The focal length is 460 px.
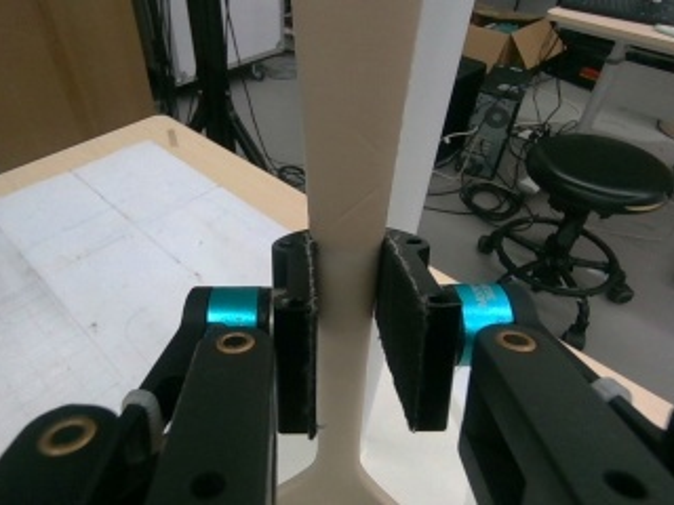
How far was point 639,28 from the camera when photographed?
1302 millimetres

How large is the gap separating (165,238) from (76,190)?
0.593 feet

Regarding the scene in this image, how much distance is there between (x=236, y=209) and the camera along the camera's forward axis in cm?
60.1

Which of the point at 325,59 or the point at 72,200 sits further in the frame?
the point at 72,200

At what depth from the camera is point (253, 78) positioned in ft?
8.401

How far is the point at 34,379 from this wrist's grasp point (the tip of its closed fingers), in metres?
0.414

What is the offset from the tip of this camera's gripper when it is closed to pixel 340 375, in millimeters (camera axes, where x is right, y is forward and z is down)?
(2, 19, 29)

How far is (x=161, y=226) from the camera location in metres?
0.569

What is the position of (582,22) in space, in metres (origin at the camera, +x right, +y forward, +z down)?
(0.680, 1.328, -0.644)

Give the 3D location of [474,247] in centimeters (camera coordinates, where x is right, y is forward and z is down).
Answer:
(46.4, 159.8, -1.8)

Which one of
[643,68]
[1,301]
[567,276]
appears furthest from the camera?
[643,68]

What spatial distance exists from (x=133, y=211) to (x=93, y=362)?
23.8 cm

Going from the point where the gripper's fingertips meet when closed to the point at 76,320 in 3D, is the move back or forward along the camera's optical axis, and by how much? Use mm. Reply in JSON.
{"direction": "forward", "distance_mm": 337}

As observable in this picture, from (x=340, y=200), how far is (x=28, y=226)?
2.010ft

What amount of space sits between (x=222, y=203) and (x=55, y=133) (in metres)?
1.646

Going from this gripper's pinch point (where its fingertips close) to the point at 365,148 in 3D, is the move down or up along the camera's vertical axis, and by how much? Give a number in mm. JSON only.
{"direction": "up", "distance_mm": 25}

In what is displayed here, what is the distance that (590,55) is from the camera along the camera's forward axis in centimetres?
256.7

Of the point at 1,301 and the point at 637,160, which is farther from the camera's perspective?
the point at 637,160

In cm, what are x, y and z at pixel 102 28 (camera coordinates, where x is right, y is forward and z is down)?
(-95.0, 176.7, -91.0)

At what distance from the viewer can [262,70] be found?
2616 millimetres

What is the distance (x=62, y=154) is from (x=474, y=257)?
1.257 metres

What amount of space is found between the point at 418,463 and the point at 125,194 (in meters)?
0.501

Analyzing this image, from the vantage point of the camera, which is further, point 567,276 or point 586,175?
point 567,276

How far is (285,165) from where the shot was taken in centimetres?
193.1

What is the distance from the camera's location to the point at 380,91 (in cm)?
7.5

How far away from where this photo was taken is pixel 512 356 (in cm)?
6.6

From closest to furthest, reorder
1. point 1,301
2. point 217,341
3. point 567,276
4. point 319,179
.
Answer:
1. point 217,341
2. point 319,179
3. point 1,301
4. point 567,276
